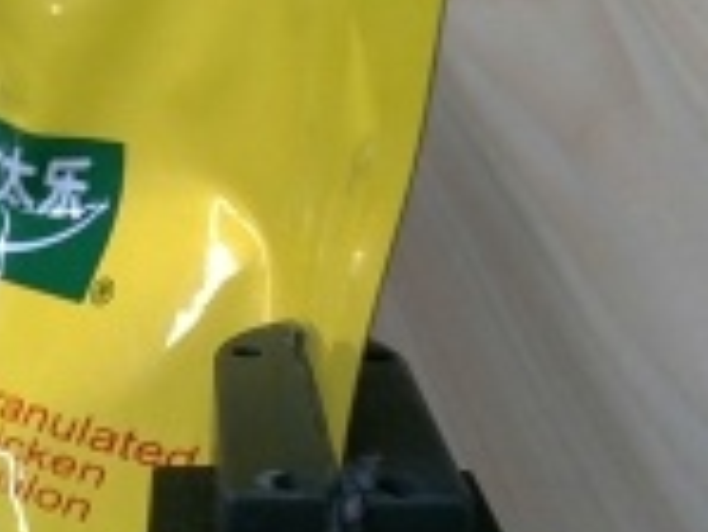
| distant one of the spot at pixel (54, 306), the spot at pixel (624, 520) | the spot at pixel (624, 520) |
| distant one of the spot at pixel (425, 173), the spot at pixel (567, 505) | the spot at pixel (425, 173) |
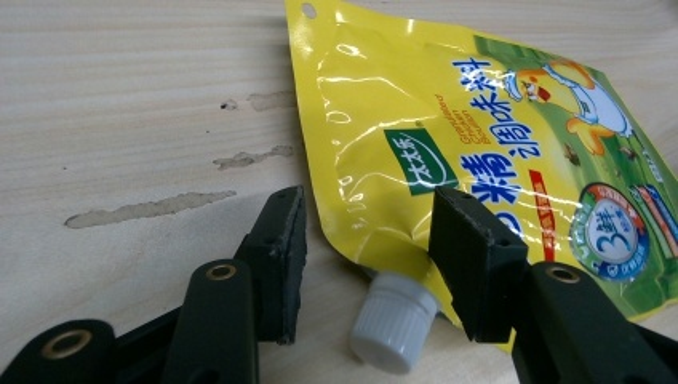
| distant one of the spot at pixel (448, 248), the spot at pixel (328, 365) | the spot at pixel (328, 365) |
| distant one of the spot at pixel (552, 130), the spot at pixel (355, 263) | the spot at pixel (552, 130) |
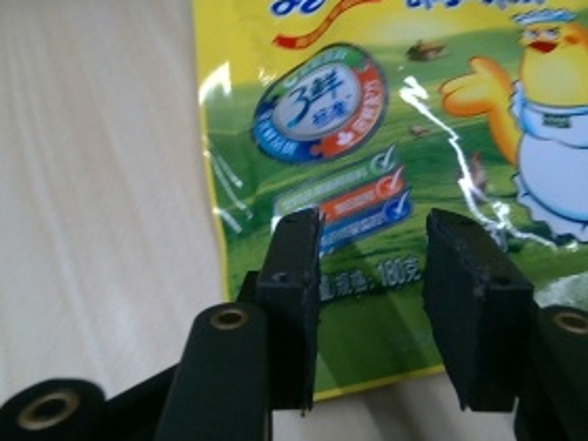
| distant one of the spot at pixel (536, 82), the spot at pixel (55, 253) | the spot at pixel (55, 253) |
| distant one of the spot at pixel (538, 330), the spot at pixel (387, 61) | the spot at pixel (387, 61) |
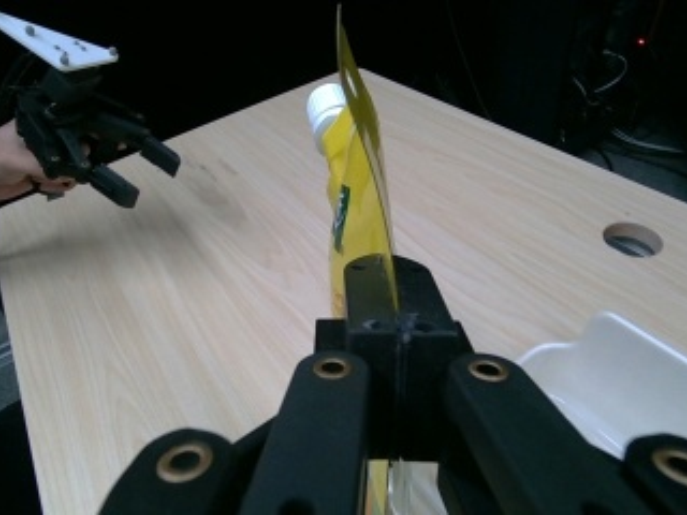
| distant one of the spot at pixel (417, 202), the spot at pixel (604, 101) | the spot at pixel (604, 101) |
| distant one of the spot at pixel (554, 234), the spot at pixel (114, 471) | the spot at pixel (554, 234) |
